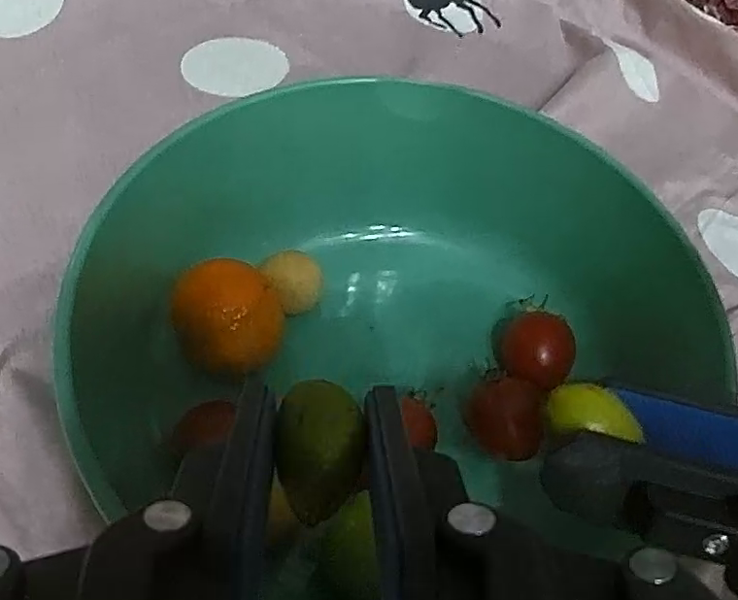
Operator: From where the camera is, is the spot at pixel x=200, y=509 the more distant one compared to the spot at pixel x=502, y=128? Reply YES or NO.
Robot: NO
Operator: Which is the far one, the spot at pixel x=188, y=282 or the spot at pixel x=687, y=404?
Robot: the spot at pixel x=188, y=282
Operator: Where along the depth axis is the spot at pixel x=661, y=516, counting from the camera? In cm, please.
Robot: 9.4 cm
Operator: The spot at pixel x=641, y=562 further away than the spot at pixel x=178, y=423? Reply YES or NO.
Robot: NO
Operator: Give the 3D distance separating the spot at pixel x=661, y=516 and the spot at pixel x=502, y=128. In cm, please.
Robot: 17.3 cm
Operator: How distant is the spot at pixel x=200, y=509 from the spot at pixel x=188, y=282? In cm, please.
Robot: 13.3 cm
